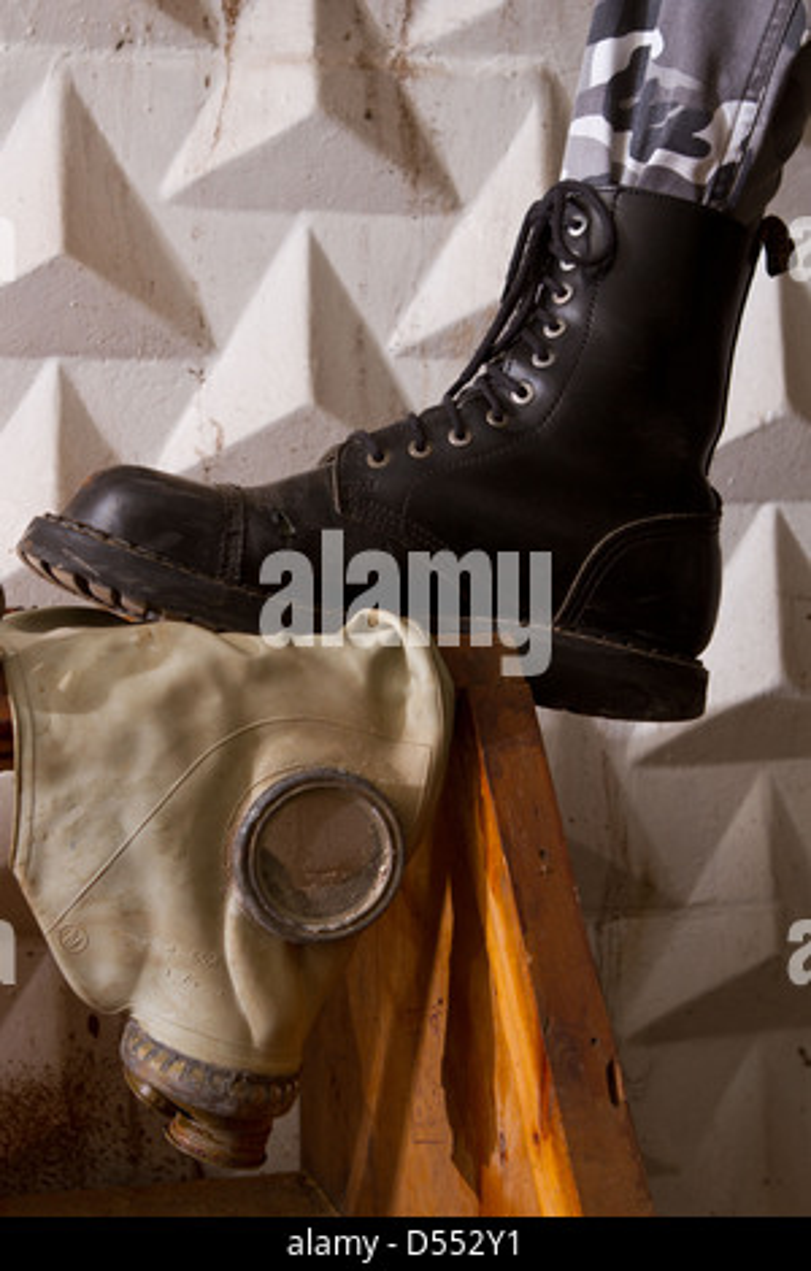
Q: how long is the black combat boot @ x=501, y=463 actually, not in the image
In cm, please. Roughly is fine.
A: approximately 35 cm
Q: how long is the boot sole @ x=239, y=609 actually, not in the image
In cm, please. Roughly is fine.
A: approximately 30 cm
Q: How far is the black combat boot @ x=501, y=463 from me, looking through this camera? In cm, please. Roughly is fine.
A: approximately 96 cm
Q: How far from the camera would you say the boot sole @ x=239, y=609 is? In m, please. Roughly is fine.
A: approximately 0.91 m
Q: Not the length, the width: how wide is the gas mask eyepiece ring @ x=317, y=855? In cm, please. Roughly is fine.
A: approximately 7 cm
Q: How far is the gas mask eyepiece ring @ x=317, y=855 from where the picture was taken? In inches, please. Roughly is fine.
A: approximately 32 in
